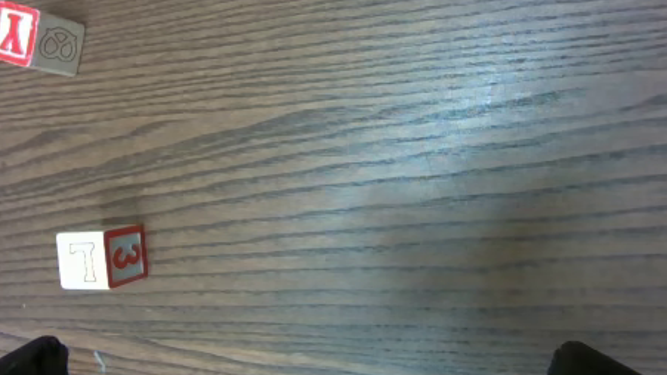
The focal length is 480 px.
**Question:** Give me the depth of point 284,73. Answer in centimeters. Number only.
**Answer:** 23.0

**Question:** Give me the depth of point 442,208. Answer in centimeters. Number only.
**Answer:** 21.2

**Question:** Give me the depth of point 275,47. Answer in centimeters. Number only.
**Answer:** 23.1

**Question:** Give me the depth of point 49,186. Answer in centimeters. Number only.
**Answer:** 27.9

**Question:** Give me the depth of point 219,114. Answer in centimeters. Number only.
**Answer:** 24.2

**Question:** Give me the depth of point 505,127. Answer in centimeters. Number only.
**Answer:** 20.2

